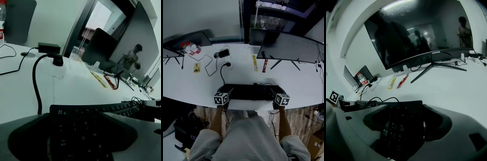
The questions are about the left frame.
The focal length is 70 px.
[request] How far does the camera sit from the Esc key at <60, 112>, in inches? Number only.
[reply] 4.0
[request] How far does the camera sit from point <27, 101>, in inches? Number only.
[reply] 4.3
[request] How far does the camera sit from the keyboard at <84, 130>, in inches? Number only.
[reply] 3.7
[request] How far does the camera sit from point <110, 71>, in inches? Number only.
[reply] 23.4
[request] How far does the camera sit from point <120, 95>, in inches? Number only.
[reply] 12.9
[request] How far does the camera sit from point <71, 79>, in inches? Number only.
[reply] 9.5
